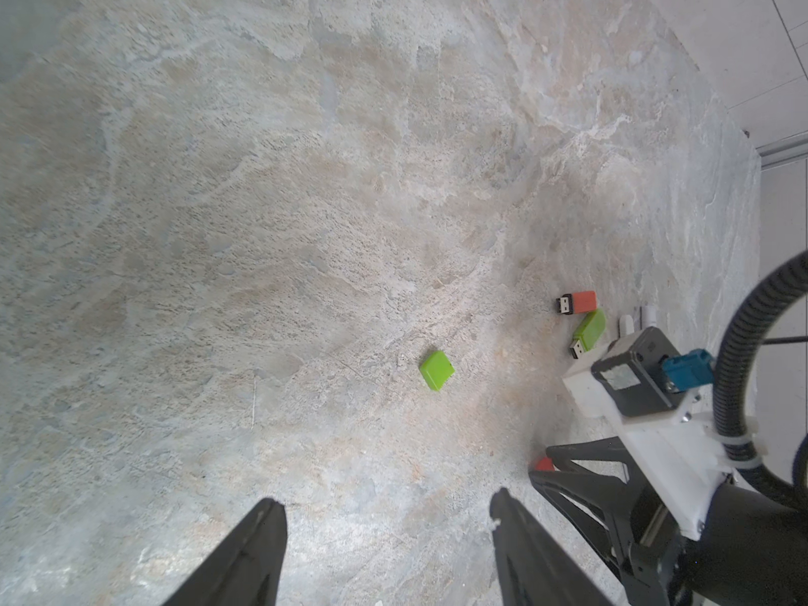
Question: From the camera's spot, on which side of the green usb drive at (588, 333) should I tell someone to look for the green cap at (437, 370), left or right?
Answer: Left.

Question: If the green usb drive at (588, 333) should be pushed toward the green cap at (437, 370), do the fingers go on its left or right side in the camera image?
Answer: Right.

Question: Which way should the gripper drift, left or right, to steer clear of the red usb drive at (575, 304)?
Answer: Left.

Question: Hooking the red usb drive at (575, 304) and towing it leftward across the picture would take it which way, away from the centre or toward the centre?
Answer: Toward the centre.

